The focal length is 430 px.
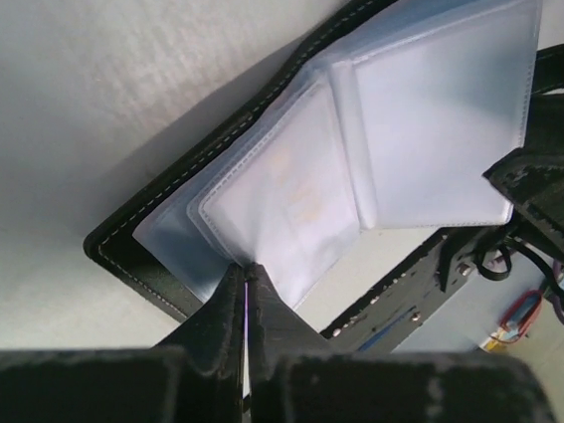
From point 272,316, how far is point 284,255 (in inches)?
2.47

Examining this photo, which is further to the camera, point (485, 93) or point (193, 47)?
point (485, 93)

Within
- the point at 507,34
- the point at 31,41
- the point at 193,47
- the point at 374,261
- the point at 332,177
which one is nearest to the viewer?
the point at 31,41

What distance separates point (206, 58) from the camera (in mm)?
111

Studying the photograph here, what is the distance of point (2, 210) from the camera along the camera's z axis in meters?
0.098

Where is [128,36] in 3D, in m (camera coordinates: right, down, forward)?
(-0.035, -0.040, 0.095)

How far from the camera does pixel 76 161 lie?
103 mm

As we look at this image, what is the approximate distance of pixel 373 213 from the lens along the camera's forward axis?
0.590 feet

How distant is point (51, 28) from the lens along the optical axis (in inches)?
3.31

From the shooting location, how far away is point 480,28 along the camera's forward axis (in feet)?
0.412

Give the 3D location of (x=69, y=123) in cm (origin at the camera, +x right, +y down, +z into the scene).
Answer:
(-5.0, -2.1, 9.7)

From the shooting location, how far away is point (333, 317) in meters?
0.268

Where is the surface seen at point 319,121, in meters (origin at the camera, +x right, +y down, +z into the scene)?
(0.012, -0.028, 0.138)

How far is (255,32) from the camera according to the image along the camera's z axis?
4.57 inches

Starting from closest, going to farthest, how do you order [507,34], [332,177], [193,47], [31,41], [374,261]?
[31,41], [193,47], [507,34], [332,177], [374,261]

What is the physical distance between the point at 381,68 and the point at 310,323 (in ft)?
0.534

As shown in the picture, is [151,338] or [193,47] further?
[151,338]

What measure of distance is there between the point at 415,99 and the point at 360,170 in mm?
33

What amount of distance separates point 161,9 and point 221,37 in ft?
0.059

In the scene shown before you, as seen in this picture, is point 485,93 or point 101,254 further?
point 485,93

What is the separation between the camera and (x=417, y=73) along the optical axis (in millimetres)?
133

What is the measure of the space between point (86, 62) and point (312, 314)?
7.42 inches

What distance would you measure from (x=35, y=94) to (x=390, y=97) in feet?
0.331
